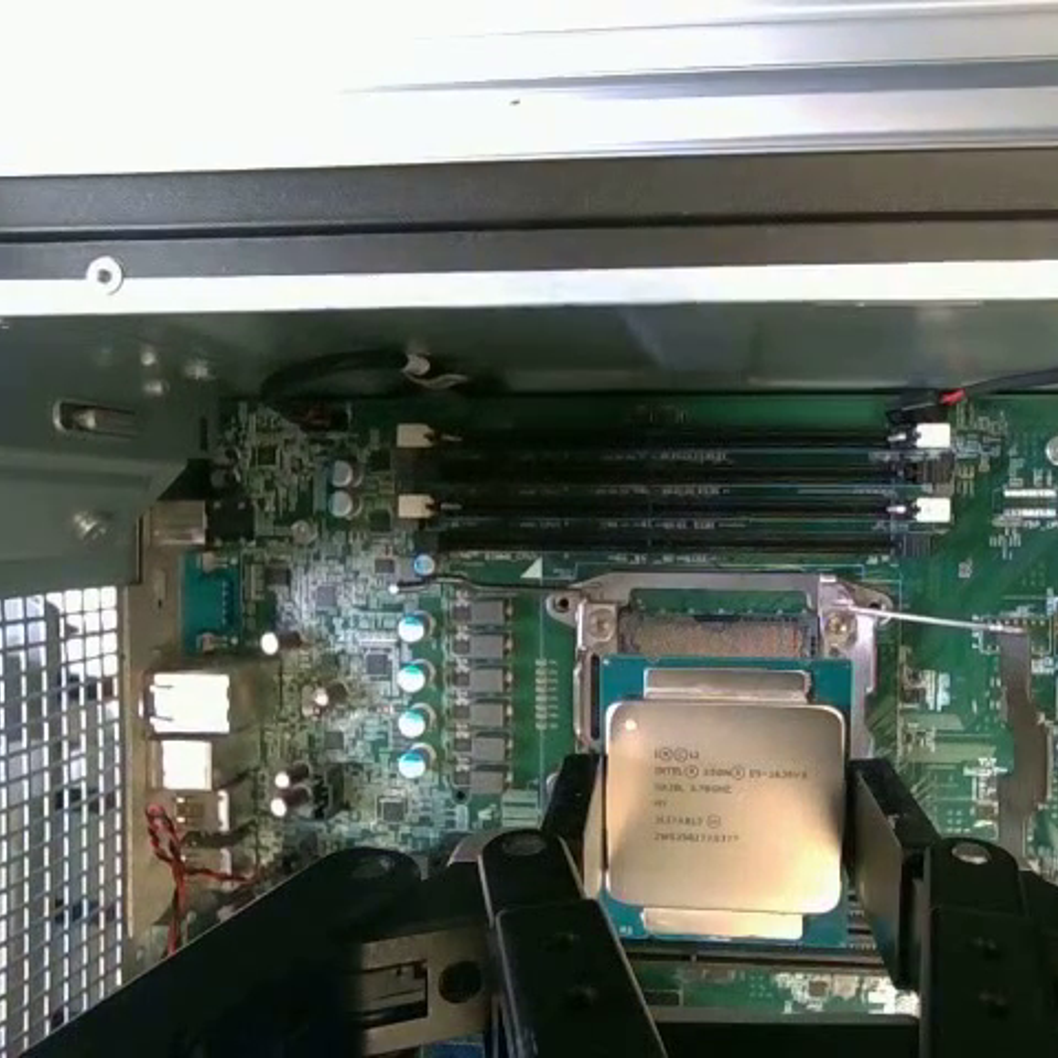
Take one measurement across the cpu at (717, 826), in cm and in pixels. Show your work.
True span ≈ 4.3 cm
Edges: (714, 936), (722, 672)
Span in the image = √((722 − 714)² + (936 − 672)²) = 264 px
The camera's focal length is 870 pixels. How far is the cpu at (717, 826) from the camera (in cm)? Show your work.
Depth = focal length × true span / span in the image = 870 × 4.3 / 264 = 14.2 cm
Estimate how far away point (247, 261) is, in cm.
11.5
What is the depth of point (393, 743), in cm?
27.0
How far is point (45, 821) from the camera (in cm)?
30.1
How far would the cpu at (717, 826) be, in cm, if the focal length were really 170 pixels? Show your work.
Depth = focal length × true span / span in the image = 170 × 4.3 / 264 = 2.8 cm
